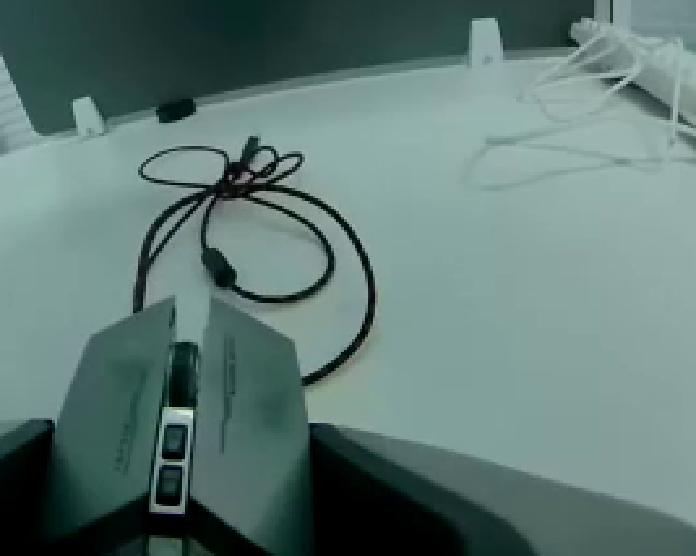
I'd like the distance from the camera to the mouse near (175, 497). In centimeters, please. 7.9
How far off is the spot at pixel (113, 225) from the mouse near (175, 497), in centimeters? 24.0
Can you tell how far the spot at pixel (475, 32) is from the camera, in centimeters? 43.7
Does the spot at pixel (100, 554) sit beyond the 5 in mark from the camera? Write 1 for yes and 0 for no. 0
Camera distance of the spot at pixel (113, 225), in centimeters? 25.5
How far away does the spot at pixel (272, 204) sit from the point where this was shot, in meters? 0.238
